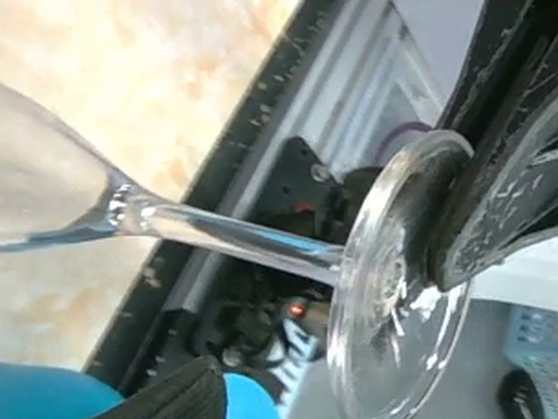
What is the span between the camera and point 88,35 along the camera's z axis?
523mm

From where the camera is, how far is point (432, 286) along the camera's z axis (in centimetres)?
19.0

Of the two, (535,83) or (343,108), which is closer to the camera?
(535,83)

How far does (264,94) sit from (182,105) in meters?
0.090

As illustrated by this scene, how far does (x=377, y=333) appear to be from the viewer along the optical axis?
0.575 feet

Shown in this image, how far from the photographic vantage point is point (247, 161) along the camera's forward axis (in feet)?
2.029

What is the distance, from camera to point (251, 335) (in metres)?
0.578

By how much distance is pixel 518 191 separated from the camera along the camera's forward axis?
0.186 m

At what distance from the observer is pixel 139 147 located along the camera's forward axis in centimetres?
54.3

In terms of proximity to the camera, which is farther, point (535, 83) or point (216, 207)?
point (216, 207)

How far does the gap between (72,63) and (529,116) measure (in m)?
0.385

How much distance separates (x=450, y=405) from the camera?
0.793 metres

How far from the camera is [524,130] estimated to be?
0.577 feet

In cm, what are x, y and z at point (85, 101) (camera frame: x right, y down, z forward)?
(-11.2, -6.3, 51.6)

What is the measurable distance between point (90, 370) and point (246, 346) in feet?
0.381

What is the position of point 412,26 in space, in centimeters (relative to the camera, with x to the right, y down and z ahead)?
(13.6, -18.5, 80.3)

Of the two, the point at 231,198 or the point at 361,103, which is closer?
the point at 231,198

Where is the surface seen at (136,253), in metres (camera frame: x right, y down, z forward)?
(-0.087, 0.029, 0.532)

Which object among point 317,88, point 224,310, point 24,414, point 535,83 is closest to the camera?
point 535,83

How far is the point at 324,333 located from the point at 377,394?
473 mm

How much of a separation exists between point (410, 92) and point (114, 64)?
0.350 metres

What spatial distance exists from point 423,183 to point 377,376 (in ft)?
0.147

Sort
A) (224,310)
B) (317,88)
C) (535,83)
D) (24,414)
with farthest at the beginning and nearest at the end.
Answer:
(317,88)
(224,310)
(24,414)
(535,83)
